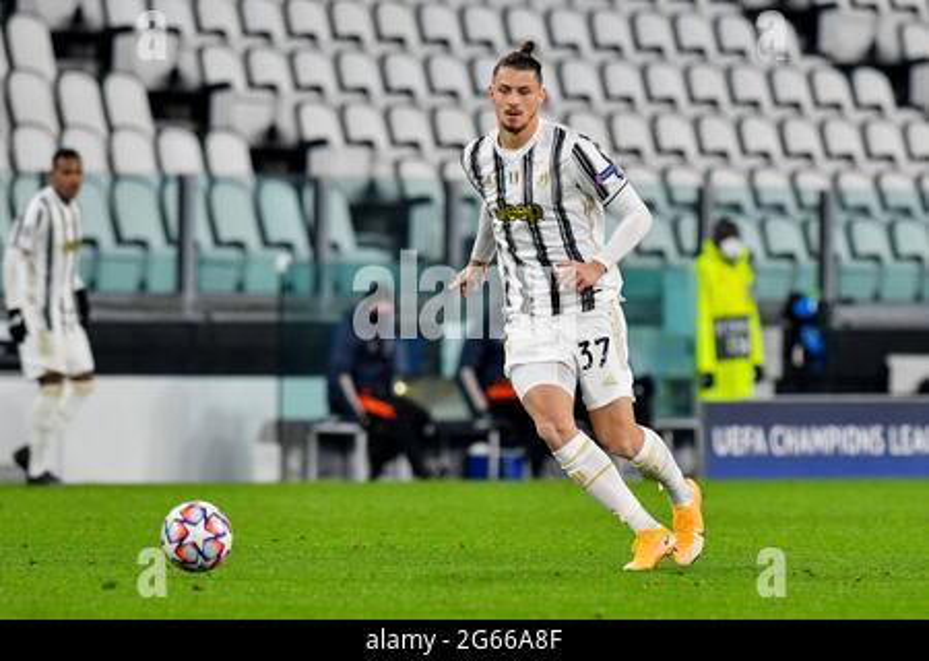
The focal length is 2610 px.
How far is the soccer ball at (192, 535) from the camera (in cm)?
987.9
